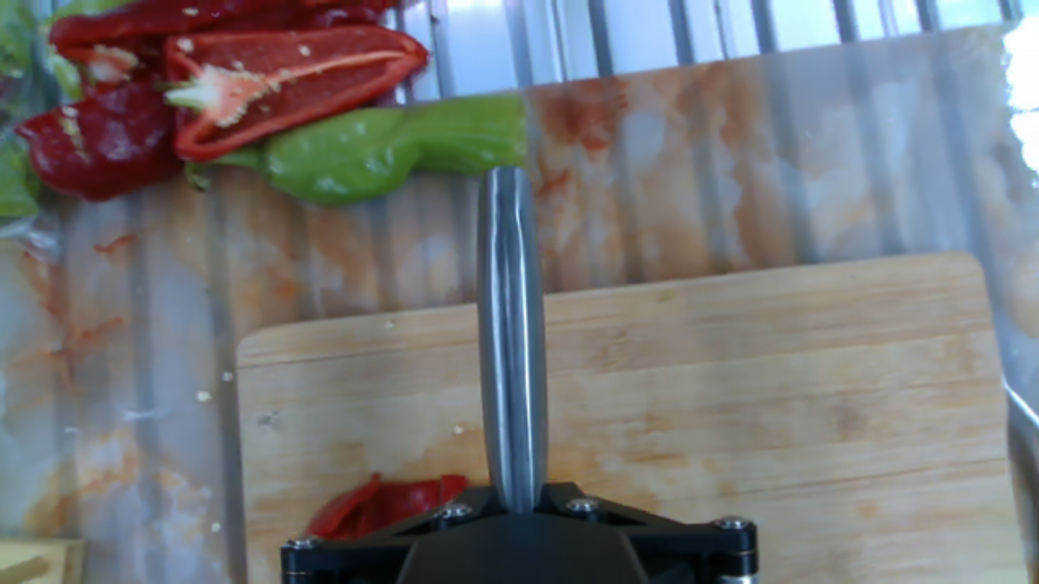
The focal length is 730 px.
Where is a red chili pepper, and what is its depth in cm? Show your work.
Position in the image: (103, 154)
Endpoints: (87, 100), (120, 193)
Apparent span = √((120 − 87)² + (193 − 100)²) = 99 px
True span ≈ 4.3 cm
Depth = focal length × true span ÷ apparent span = 730 × 4.3 ÷ 99 = 31.7 cm
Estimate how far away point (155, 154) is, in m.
0.344
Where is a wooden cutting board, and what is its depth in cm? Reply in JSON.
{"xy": [776, 396], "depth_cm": 32.6}
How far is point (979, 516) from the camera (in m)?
0.316
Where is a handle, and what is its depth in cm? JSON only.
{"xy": [521, 378], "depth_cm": 15.8}
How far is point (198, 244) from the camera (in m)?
0.364
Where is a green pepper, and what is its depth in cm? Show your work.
Position in the image: (341, 161)
Endpoints: (266, 175), (524, 119)
Apparent span = √((524 − 266)² + (175 − 119)²) = 264 px
True span ≈ 12.3 cm
Depth = focal length × true span ÷ apparent span = 730 × 12.3 ÷ 264 = 34.0 cm
